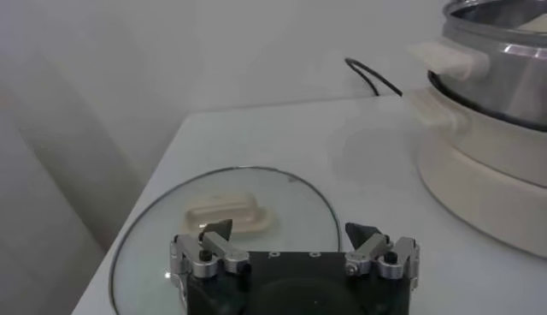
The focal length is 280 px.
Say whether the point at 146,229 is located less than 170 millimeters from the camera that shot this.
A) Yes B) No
B) No
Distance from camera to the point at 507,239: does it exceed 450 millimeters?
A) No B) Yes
A) No
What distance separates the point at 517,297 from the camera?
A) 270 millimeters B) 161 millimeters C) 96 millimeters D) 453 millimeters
A) 270 millimeters
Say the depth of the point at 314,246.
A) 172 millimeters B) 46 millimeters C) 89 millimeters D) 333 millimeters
D) 333 millimeters
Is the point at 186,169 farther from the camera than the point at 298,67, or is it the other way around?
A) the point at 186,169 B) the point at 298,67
B) the point at 298,67
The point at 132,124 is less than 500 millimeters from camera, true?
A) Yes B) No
B) No
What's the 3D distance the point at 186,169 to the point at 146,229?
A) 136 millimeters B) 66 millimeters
A) 136 millimeters
